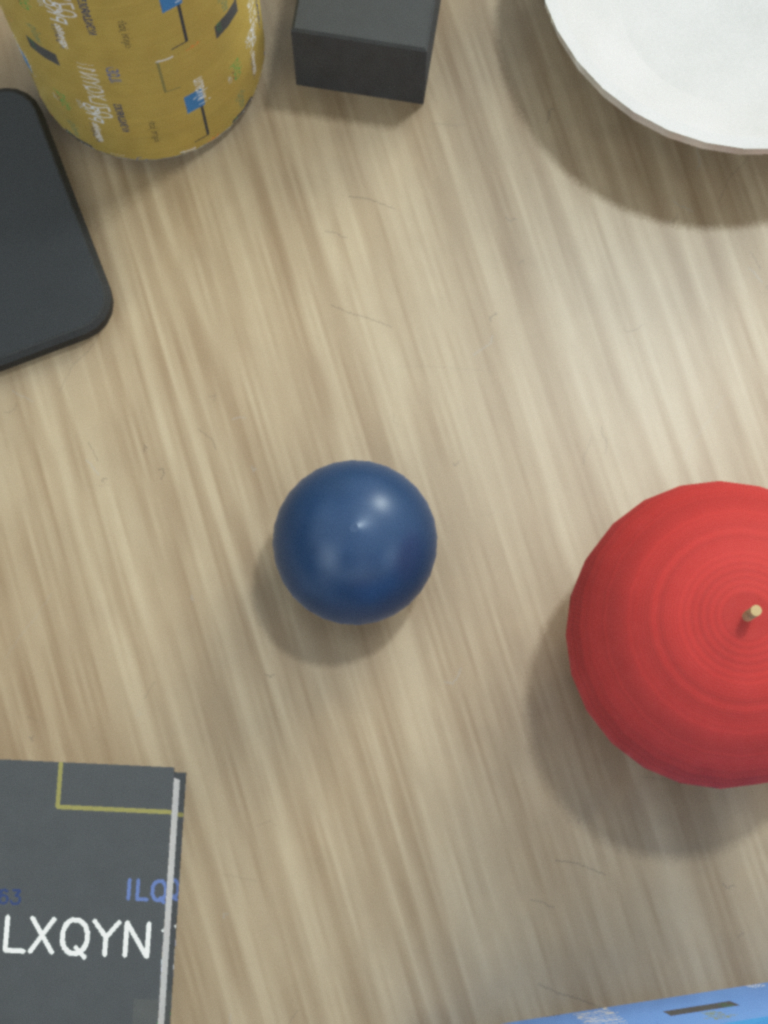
the ball at [354, 542] camera range ... 465 millimeters
Distance (the point at [82, 973], the ball at [354, 542]) ... 125 millimeters
range the point at [387, 526] to the point at [183, 786] ... 92 millimeters
measured depth of the point at [303, 516] ... 471 millimeters
range to the point at [183, 786] ... 495 millimeters
the point at [166, 835] ↔ the point at [419, 93] distance ... 216 millimeters
